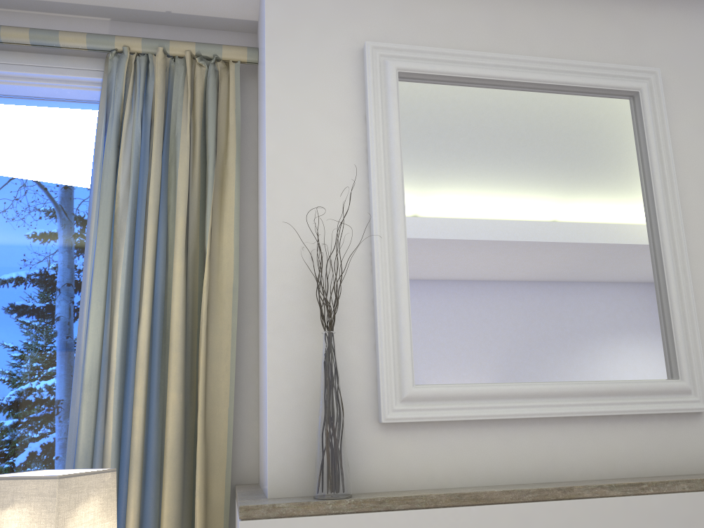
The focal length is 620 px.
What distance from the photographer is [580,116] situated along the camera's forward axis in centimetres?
168

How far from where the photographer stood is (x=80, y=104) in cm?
191

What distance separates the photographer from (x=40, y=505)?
116 cm

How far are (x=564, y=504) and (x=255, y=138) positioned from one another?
132cm

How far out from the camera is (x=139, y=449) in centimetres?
152

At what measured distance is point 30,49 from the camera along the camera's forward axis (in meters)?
1.84

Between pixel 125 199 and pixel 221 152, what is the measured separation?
304 millimetres

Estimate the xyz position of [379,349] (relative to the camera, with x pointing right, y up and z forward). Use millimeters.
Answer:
(62, -193, 1390)

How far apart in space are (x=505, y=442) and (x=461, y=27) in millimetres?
1079

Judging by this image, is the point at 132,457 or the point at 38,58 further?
the point at 38,58

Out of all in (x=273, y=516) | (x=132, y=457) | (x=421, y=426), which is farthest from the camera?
(x=132, y=457)

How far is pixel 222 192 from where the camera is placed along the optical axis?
5.85 ft

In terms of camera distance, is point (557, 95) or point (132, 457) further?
point (557, 95)

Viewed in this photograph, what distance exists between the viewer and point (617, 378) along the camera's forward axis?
4.95 ft

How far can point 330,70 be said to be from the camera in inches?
62.2

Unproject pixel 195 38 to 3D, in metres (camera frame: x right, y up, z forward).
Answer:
(-0.48, 0.70, 1.96)

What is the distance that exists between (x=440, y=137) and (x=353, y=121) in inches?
8.8

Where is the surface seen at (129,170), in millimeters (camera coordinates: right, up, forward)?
(-615, 257, 1733)

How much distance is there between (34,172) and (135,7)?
0.57 metres

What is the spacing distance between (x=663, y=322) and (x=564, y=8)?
35.7 inches

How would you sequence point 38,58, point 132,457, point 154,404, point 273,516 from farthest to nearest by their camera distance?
point 38,58, point 154,404, point 132,457, point 273,516

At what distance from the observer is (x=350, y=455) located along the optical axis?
135 cm
